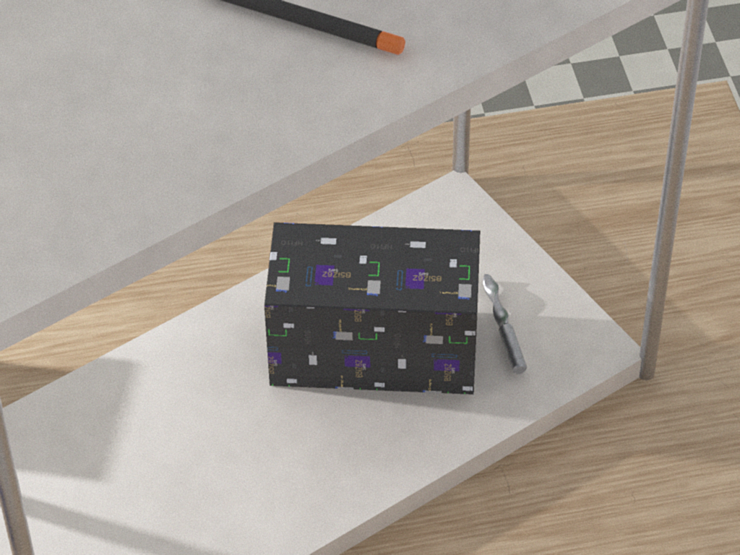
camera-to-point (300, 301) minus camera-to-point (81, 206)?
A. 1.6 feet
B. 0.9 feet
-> B
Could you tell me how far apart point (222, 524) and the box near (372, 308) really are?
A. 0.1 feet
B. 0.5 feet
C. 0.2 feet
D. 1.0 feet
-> B
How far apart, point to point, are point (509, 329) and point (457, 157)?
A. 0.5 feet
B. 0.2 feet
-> A
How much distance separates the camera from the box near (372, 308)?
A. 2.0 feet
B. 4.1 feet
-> B
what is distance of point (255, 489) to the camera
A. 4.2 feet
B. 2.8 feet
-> A
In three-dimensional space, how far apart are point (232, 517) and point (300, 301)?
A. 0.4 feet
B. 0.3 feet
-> A
